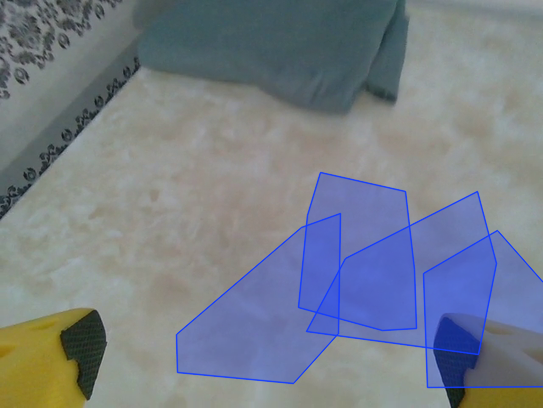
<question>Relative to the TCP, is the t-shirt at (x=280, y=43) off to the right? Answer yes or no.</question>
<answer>yes</answer>
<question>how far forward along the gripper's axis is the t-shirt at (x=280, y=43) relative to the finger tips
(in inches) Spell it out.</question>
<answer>twelve inches</answer>
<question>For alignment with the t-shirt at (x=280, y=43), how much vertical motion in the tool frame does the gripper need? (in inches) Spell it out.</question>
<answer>three inches up</answer>
